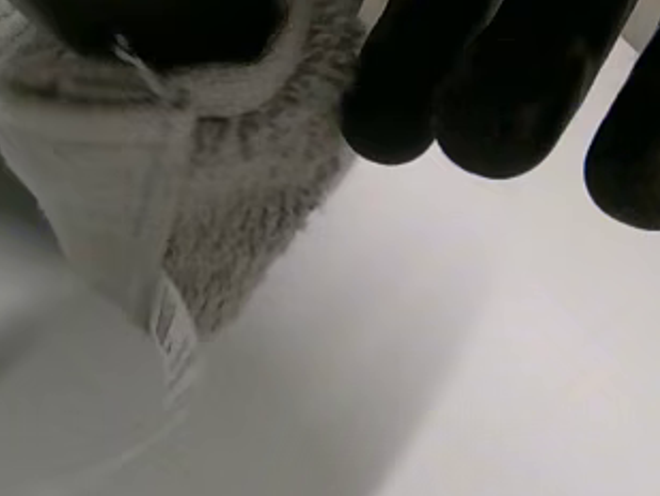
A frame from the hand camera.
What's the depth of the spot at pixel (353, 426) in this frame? 24.1 centimetres
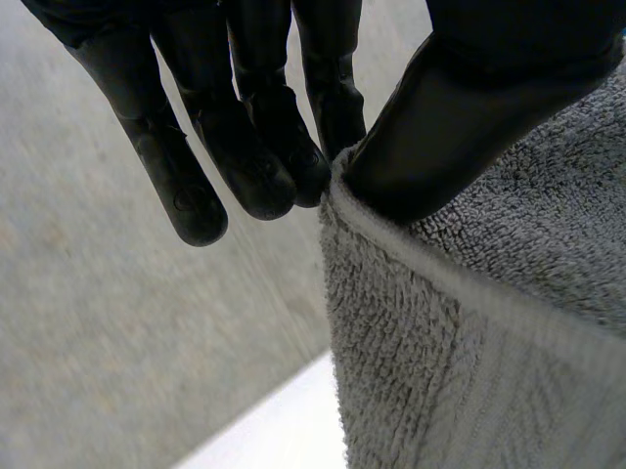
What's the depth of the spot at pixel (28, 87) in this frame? 56.9 centimetres
